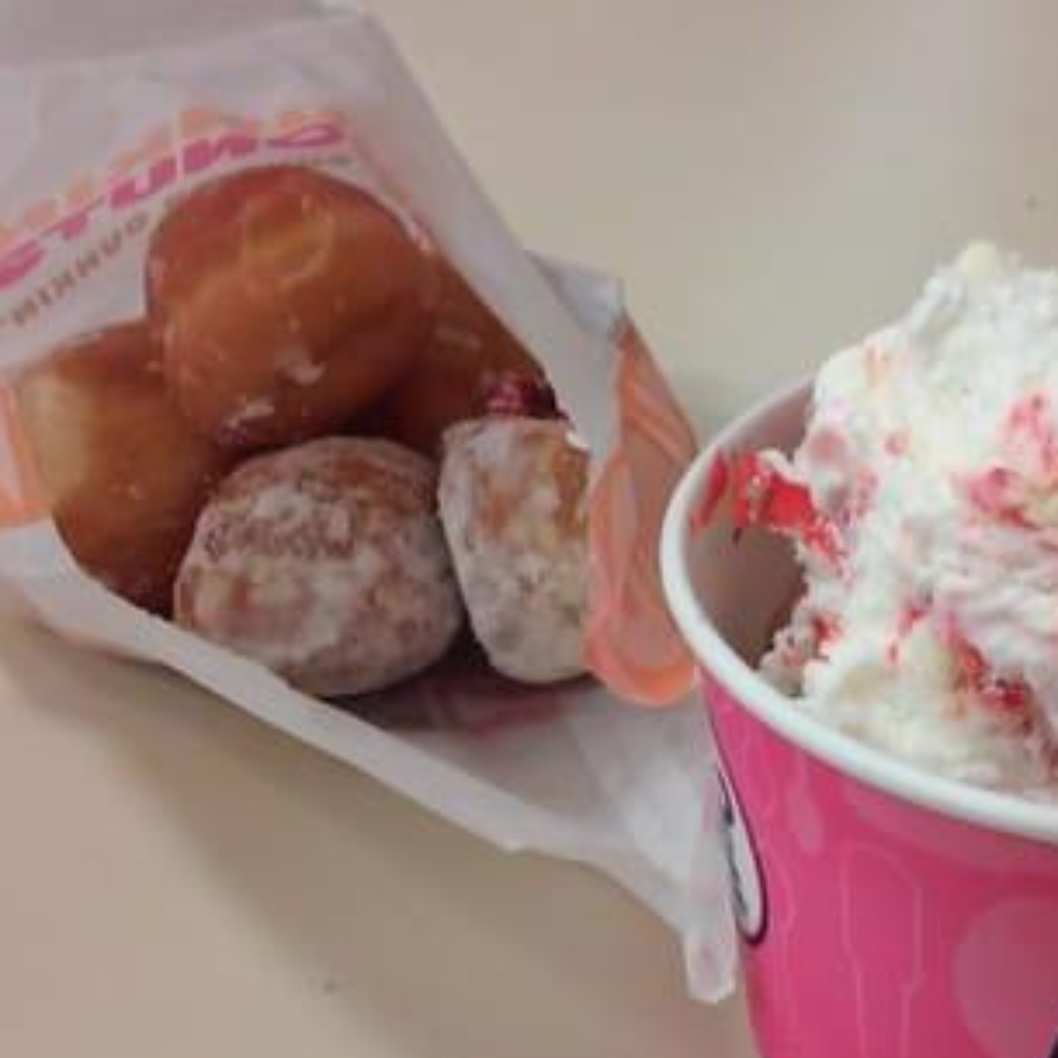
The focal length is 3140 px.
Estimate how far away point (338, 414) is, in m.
0.439
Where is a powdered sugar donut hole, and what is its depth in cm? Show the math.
Pixel: (324, 567)
Edge pixels: (185, 556), (452, 577)
Size in pixels = √((452 - 185)² + (577 - 556)²) = 268 px
Physical size ≈ 3.6 cm
Depth = focal length · physical size / size in pixels = 3140 · 3.6 / 268 = 42.2 cm
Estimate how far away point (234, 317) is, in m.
0.422
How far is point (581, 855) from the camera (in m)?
0.392
